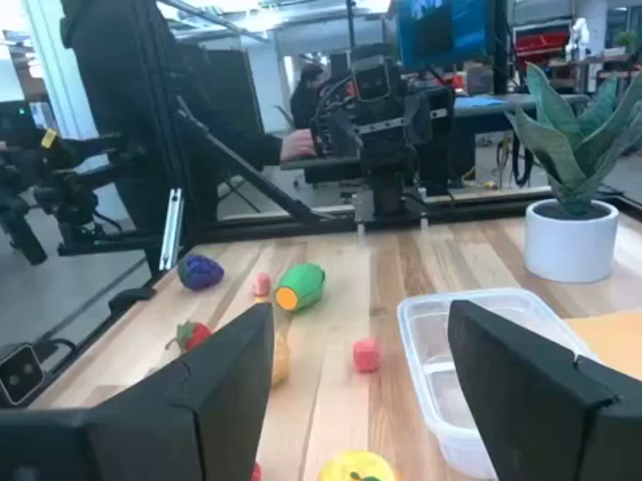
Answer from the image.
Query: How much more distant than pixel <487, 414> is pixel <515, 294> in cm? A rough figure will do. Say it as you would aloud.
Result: thirty centimetres
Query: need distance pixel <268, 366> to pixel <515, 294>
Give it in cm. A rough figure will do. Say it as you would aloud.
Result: thirty-four centimetres
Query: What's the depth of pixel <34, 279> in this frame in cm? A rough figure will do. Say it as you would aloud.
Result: three hundred twenty-nine centimetres
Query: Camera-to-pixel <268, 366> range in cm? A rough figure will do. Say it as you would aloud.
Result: nine centimetres
